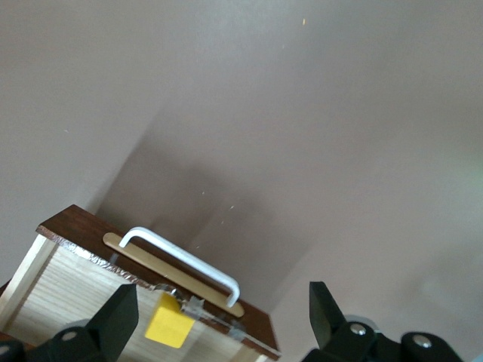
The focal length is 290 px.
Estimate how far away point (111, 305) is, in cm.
12.5
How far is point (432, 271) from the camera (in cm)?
56.8
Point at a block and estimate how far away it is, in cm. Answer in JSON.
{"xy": [169, 325], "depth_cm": 36.3}
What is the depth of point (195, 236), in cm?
51.5
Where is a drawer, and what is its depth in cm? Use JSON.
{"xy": [76, 290], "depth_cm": 39.5}
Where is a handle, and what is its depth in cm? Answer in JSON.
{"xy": [184, 256], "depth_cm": 36.4}
